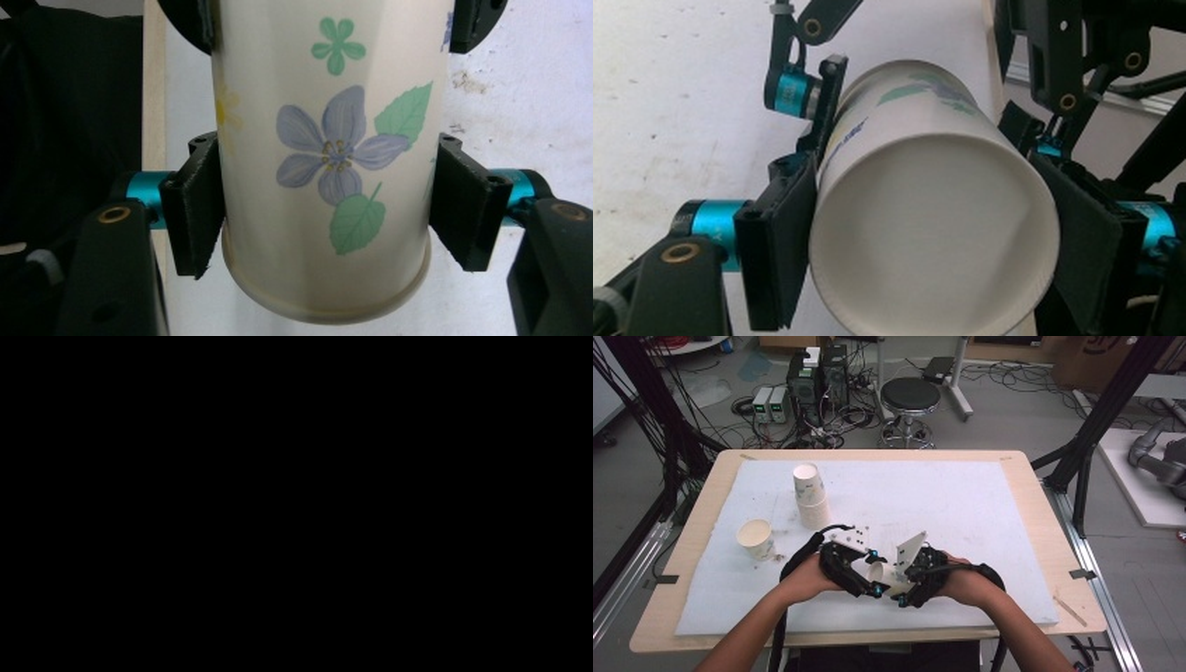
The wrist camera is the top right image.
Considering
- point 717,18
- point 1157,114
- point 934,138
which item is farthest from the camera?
point 1157,114

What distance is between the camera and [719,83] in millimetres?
235

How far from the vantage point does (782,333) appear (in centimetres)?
16.4

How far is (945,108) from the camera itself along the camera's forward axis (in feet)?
0.28

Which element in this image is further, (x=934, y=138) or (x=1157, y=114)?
(x=1157, y=114)

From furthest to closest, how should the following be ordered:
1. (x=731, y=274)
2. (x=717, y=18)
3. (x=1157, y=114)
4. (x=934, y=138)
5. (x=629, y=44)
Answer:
1. (x=1157, y=114)
2. (x=717, y=18)
3. (x=629, y=44)
4. (x=731, y=274)
5. (x=934, y=138)

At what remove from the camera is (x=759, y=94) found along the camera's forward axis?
0.23 metres

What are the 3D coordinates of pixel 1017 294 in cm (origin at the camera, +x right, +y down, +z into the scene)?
(2.8, 2.7, 8.3)

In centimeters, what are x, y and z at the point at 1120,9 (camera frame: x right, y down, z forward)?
(6.9, -4.7, 11.5)

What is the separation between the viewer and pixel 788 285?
81mm

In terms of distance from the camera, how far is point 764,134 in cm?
22.0

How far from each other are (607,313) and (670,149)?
165 millimetres

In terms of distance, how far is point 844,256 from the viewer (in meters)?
0.08

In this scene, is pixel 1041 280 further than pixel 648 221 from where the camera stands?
No

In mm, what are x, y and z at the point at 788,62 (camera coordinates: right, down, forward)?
(-33, -34, 124)

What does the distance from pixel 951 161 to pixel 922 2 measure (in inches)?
10.89

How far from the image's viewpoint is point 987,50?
295 mm

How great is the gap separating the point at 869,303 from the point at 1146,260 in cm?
5.7

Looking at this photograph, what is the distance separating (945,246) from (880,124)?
0.03 meters

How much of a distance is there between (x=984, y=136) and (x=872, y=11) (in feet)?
0.83

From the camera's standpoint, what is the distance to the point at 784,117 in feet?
0.75

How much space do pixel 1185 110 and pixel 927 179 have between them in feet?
1.47
